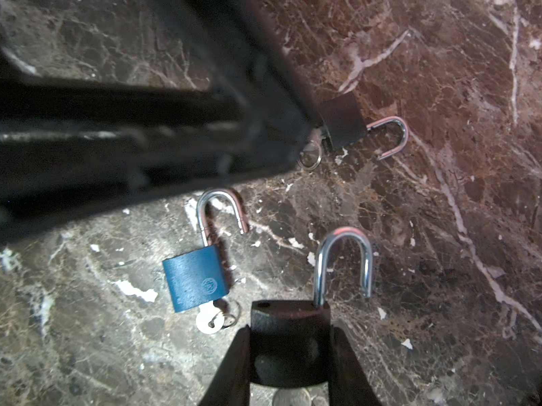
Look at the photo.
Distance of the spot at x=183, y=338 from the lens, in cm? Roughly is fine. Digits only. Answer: 17
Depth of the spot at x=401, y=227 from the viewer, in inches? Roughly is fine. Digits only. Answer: 6
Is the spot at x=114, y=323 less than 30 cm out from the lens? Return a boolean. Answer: true
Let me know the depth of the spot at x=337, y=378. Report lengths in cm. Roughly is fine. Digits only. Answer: 6
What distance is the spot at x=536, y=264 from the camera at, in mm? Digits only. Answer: 156
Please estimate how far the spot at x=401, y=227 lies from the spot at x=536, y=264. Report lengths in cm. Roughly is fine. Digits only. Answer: 11
